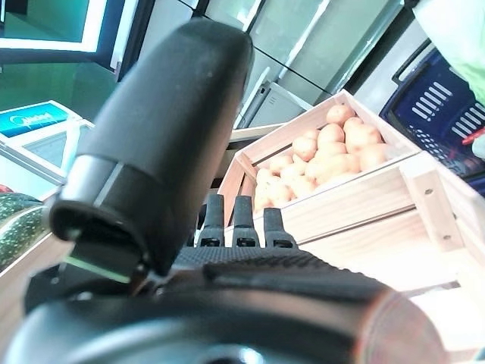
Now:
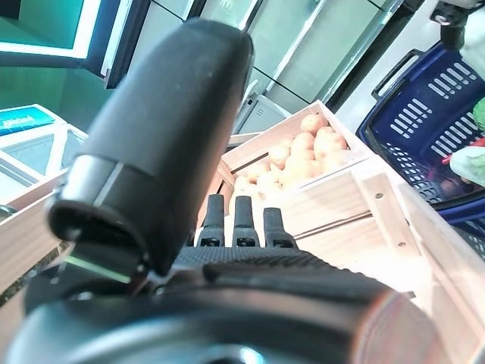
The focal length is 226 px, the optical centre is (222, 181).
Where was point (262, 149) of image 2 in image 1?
[285, 140]
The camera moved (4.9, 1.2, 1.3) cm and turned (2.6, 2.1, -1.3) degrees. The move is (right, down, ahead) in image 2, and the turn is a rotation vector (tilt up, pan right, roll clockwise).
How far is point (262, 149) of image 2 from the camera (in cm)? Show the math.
Match in image 1: (285, 140)
Lens distortion: small
Without the rotation = (285, 140) rotated by (-2.6, -2.1, 1.3) degrees = (277, 152)
Disparity in x = 277 − 262 = 15 px
Pixels from centre = 277 − 222 = 55 px
Depth = (focal length × move right − pixels from centre × move ahead) ÷ disparity = (226 × 4.9 − 55 × 1.3) ÷ 15 = (1107.4 − 71.5) ÷ 15 = 1035.9 ÷ 15 = 69.1 cm
